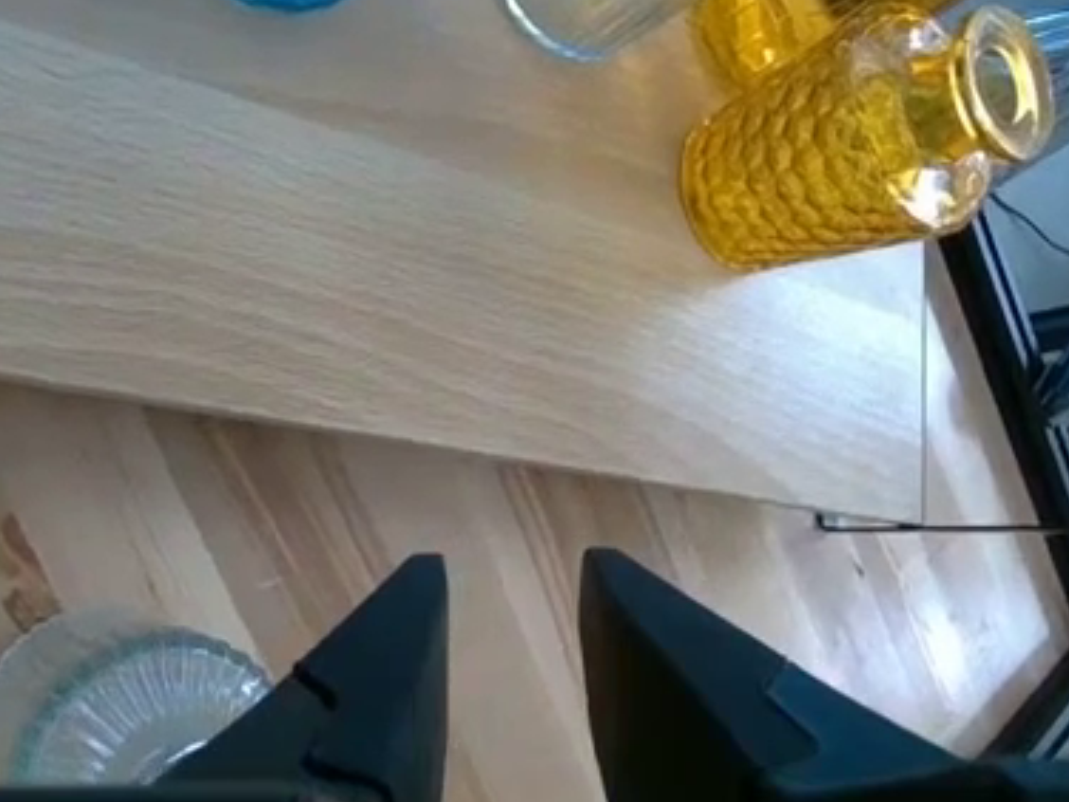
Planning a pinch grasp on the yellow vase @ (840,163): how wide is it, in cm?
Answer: 6.5 centimeters.
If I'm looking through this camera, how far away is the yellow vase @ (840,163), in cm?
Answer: 27.2 centimeters.
